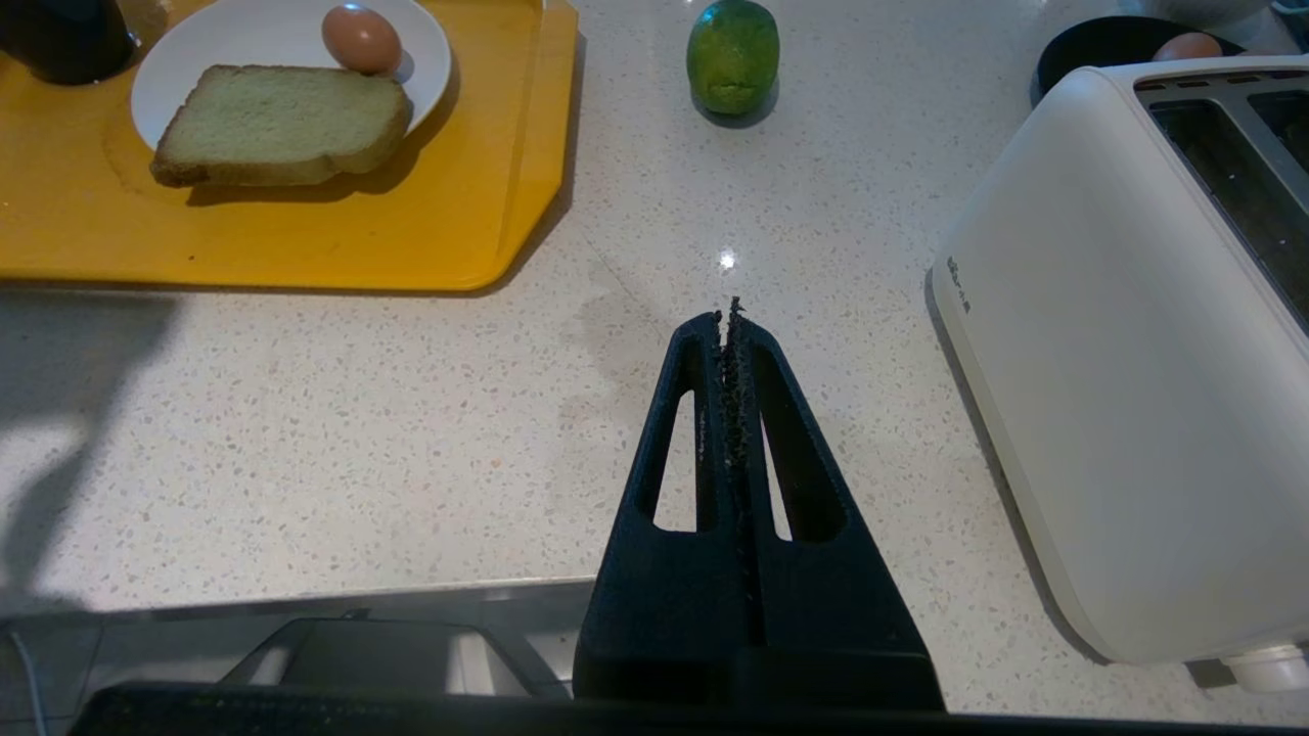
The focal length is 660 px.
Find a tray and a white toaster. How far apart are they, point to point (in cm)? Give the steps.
Tray: at (308, 245), depth ~ 40.8 cm
White toaster: at (1125, 359), depth ~ 25.2 cm
Difference in the image plane ~ 40.5 cm
Depth difference = 40.8 - 25.2 = 15.6 cm
Distance = sqrt(difference in the image plane**2 + depth difference**2) = sqrt(40.5**2 + 15.6**2) = 43.4 cm
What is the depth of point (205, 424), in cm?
35.1
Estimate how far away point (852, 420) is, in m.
0.369
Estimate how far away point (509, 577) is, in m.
0.322
